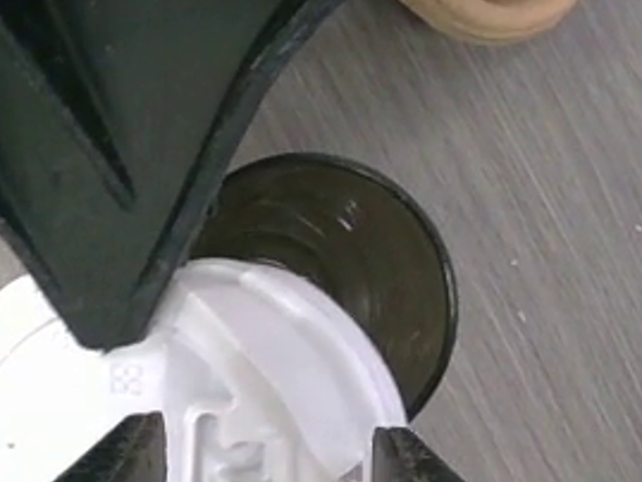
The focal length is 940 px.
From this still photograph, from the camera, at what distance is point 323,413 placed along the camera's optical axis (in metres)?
0.17

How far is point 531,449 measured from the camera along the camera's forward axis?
14.81 inches

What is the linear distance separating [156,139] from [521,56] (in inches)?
10.97

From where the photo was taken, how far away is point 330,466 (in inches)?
6.59

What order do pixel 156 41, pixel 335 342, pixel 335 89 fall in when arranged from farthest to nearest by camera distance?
pixel 335 89 > pixel 335 342 > pixel 156 41

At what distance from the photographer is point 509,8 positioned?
0.33 m

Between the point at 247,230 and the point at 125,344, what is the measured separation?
0.445 feet

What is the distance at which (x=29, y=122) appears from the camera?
141 mm

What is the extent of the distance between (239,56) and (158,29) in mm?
12

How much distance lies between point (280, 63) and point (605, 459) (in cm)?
30.5

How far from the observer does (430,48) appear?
38.4 centimetres

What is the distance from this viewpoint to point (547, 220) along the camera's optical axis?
0.39 metres

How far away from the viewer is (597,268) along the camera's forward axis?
39.1 cm

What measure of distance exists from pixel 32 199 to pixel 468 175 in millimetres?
255

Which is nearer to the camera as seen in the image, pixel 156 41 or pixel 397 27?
pixel 156 41

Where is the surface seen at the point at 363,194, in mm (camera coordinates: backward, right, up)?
(-282, 12, 13)

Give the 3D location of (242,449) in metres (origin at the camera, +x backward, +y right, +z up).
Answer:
(-0.169, -0.015, -0.039)

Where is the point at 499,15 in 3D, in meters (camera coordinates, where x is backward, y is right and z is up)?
(-0.324, 0.060, 0.075)

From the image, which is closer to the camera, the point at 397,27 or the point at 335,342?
the point at 335,342

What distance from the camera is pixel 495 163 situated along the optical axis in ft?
1.26

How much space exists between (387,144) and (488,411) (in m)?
0.11

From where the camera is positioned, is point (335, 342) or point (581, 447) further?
point (581, 447)

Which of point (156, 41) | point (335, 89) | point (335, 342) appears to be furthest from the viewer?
point (335, 89)
